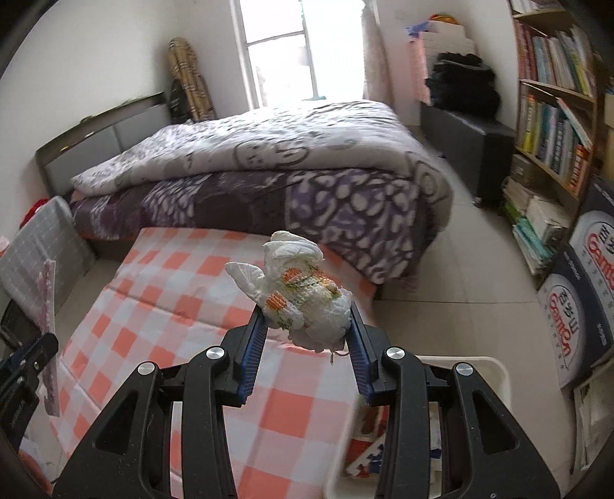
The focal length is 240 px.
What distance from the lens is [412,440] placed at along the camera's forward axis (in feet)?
0.130

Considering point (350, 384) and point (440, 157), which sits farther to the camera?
point (440, 157)

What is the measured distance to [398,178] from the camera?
45.5 centimetres

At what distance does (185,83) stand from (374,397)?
110.05 inches

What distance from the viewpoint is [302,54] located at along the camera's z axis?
1.787m

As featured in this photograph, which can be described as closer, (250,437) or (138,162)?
(250,437)

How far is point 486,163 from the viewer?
757 mm

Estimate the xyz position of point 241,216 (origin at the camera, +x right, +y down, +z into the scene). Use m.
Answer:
(-0.152, -0.081, 0.526)

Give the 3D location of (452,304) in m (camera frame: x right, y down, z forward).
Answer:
(0.424, 0.155, 0.587)

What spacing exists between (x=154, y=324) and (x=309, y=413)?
0.310 m

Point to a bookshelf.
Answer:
(556,96)

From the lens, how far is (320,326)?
0.305 feet

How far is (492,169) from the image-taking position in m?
0.755

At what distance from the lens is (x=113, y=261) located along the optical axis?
1.004 meters

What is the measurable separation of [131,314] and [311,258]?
462 mm

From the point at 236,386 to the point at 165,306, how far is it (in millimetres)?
403

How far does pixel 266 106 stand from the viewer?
7.462ft

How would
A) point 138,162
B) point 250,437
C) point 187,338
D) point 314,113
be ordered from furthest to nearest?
point 314,113 → point 138,162 → point 187,338 → point 250,437
